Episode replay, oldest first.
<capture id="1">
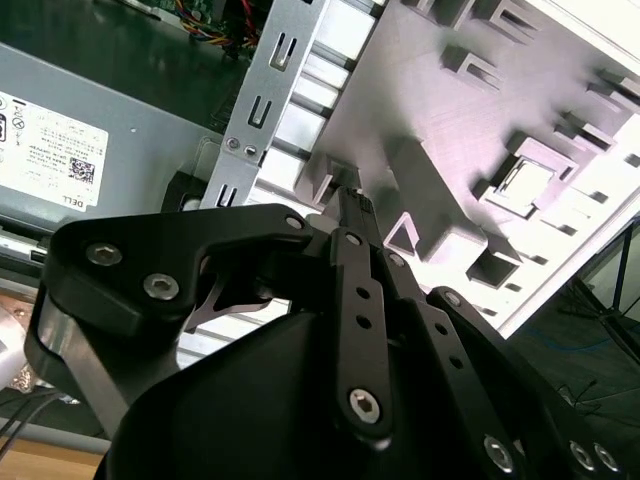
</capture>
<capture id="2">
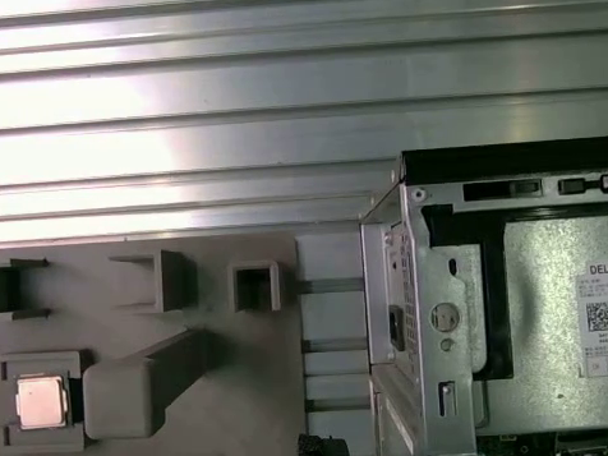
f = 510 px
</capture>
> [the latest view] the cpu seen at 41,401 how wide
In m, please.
My estimate is 0.034 m.
